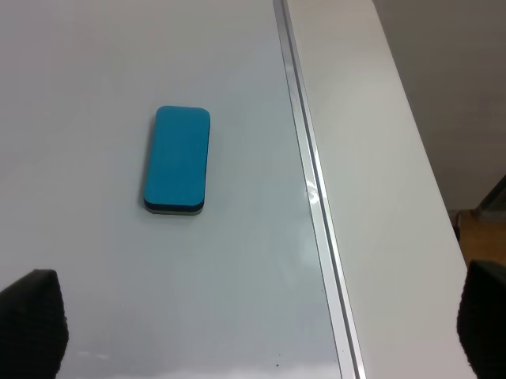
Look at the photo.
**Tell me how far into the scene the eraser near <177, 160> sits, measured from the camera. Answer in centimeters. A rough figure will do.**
It's 44 cm away.

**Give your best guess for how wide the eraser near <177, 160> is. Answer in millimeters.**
Just about 54 mm.

